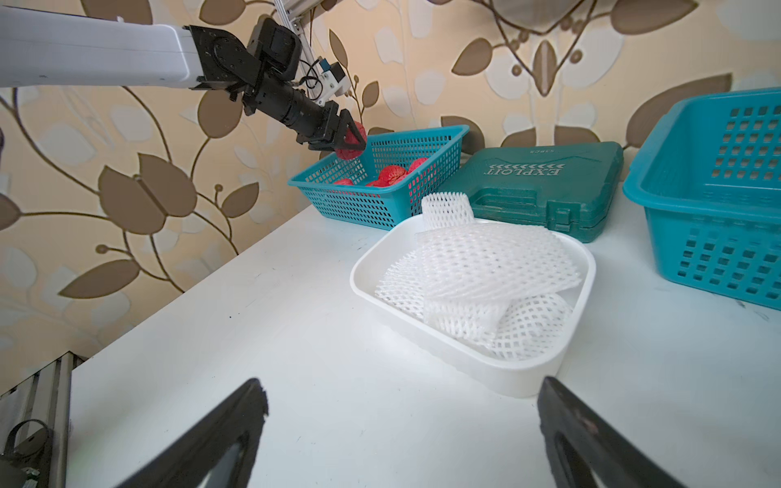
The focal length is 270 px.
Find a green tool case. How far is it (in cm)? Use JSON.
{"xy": [545, 186], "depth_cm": 38.4}
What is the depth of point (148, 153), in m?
0.570
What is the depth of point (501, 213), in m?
0.399
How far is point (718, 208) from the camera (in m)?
0.200
